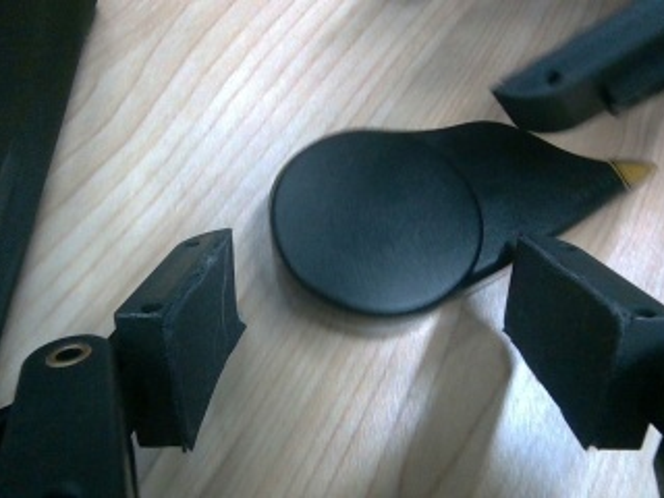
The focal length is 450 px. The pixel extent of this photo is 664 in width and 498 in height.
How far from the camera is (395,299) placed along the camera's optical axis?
95mm

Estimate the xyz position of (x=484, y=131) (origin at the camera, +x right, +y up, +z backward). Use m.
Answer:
(0.038, 0.029, -0.112)

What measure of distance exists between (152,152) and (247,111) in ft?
0.097

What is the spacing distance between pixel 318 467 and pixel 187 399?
3.9 centimetres

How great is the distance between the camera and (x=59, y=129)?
12.4 cm

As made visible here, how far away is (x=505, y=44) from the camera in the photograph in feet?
0.487

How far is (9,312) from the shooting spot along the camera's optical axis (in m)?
0.105

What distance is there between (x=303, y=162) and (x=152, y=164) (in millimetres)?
47

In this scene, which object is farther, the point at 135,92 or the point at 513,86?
the point at 135,92

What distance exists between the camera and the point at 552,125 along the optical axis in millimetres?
97

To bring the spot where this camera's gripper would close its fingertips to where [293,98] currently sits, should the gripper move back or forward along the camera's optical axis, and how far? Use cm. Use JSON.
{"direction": "forward", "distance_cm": 2.1}

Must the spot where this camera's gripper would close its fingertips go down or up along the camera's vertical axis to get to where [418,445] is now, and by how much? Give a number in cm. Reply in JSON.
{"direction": "down", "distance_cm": 3.4}

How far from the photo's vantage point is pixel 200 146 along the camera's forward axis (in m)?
0.126

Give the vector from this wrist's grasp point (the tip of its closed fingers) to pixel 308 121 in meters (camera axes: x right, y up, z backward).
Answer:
(-0.017, 0.045, -0.018)

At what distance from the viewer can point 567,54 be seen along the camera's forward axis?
87mm

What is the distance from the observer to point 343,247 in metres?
0.098

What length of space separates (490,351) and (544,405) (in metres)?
0.016

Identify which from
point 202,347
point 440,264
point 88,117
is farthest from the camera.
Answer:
point 88,117

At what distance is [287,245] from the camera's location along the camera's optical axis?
9.7 centimetres

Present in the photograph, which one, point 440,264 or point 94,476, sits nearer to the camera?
point 94,476

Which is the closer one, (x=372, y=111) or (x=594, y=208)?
(x=594, y=208)

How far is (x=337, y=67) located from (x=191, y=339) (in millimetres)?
103

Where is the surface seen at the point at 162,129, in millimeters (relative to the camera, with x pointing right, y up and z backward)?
(-48, 34, -128)

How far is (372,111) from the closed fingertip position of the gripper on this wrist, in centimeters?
5.3

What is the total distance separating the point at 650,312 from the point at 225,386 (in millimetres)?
81

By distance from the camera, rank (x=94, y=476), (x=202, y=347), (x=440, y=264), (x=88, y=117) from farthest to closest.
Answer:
(x=88, y=117)
(x=440, y=264)
(x=202, y=347)
(x=94, y=476)

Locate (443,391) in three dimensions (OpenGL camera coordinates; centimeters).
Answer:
(2.5, -3.2, -10.1)
